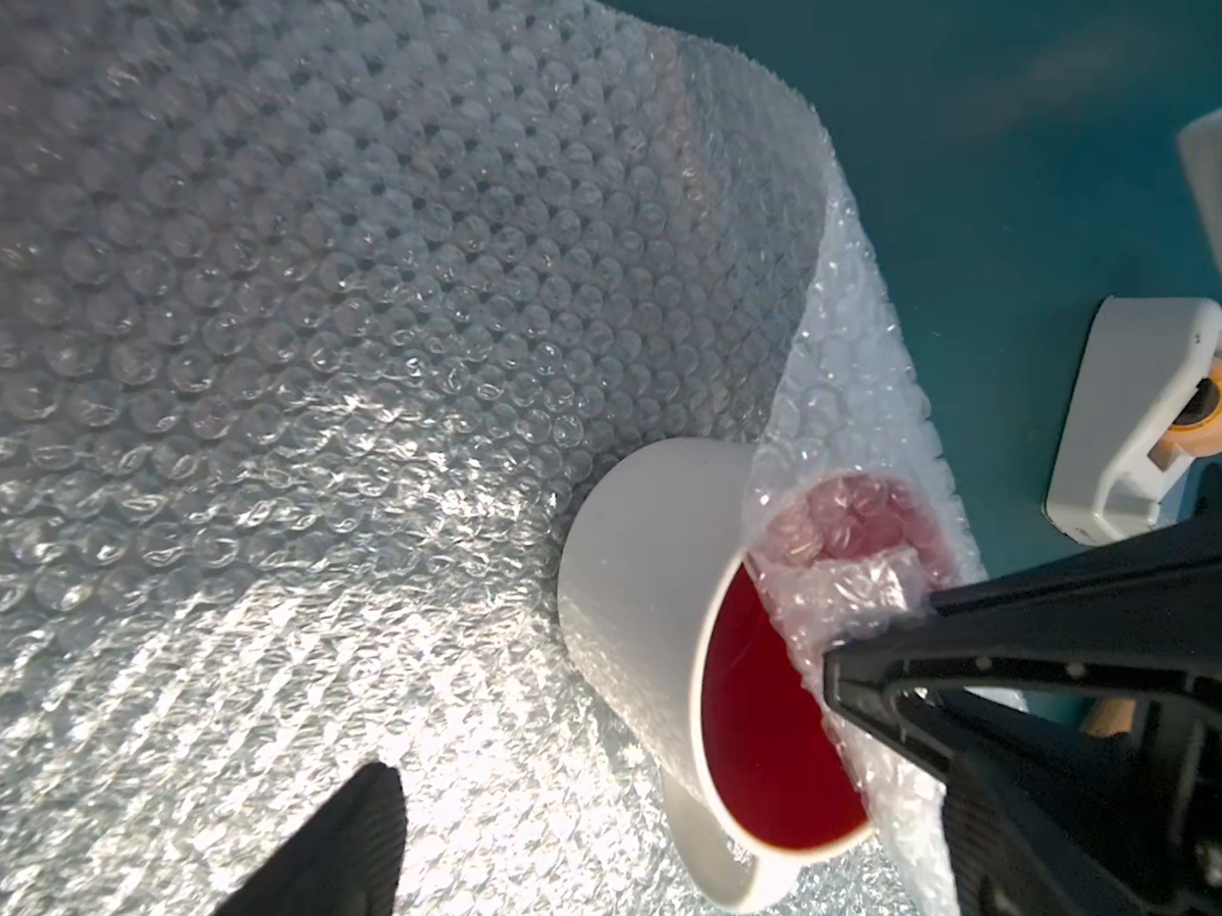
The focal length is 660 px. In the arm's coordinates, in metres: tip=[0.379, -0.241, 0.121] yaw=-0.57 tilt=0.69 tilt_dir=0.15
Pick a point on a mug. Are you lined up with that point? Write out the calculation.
Mug: pixel (641, 565)
Going straight down, the gripper lands at: (483, 548)
Gap right in the picture: about 0.023 m
Gap up in the picture: about 0.004 m
Picture right, in the arm's axes = (cos(yaw), sin(yaw)) = (cos(-0.57), sin(-0.57)) = (0.842, -0.540)
Picture up, in the arm's axes = (-sin(yaw), cos(yaw)) = (0.540, 0.842)
Move = gap right * picture right + gap up * picture up = 0.023 * (0.842, -0.540) + 0.004 * (0.540, 0.842) = (0.022, -0.009) m
Goal = tip + move = (0.379, -0.241) + (0.022, -0.009) = (0.401, -0.250) m
Distance to move = sqrt(0.022^2 + (-0.009)^2) = 0.024 m
Lined up (within 0.02 m)? 0.024 >= 0.02, so no
